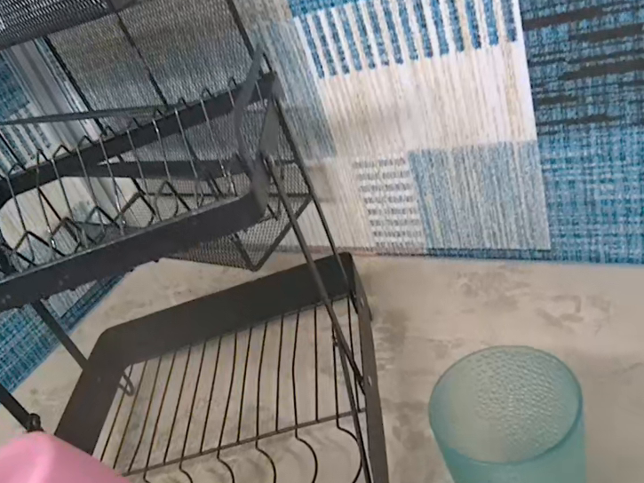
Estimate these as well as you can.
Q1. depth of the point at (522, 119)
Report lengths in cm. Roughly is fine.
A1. 55

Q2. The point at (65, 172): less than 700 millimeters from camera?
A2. yes

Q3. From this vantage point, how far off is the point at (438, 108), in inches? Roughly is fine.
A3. 23

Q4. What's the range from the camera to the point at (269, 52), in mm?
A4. 642

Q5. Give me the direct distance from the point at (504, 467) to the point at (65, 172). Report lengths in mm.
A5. 420

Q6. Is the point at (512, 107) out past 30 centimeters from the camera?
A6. yes

